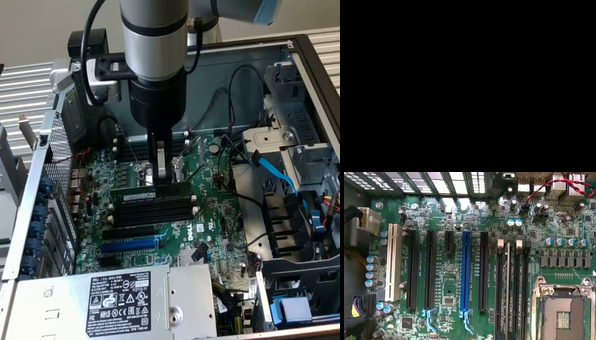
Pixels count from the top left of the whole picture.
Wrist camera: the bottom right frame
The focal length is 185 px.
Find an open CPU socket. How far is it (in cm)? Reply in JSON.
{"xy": [565, 317], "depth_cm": 21.8}
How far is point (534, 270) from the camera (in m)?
0.220
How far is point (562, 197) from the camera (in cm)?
21.2
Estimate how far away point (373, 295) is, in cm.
20.9
